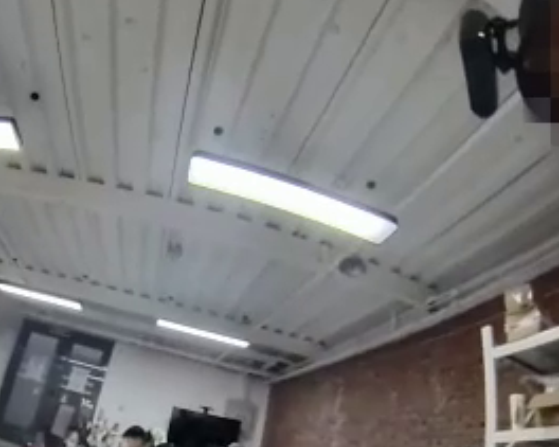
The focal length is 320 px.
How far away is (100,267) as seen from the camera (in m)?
3.419

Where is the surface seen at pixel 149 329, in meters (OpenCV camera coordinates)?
(-1.819, 1.451, 4.119)

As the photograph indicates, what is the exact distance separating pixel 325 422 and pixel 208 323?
6.722ft

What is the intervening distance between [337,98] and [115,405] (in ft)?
15.080

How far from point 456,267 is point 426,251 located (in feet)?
1.263

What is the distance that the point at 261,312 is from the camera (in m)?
4.049

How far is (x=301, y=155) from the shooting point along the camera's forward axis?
218.7 cm

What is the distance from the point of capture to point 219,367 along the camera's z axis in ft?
15.814

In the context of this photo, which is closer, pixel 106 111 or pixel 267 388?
pixel 106 111

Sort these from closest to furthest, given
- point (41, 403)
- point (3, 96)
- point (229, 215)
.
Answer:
point (3, 96)
point (229, 215)
point (41, 403)

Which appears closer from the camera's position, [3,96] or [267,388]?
[3,96]

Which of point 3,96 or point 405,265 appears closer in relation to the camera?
point 3,96

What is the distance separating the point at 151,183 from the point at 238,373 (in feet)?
12.368

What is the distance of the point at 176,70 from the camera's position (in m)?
1.754

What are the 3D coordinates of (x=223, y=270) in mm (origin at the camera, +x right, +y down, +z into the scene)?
(-568, 468, 3324)

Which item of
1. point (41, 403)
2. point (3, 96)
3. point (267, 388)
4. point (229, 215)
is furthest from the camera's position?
point (267, 388)

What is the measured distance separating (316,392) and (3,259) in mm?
4789

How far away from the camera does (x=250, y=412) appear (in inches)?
180.42

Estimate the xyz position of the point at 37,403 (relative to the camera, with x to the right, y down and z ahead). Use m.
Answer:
(-3.388, 2.398, 3.118)

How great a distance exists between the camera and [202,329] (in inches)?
148.65

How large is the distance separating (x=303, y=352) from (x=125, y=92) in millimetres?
3979

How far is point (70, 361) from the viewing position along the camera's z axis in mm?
3693

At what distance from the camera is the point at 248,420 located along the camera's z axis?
4490 millimetres
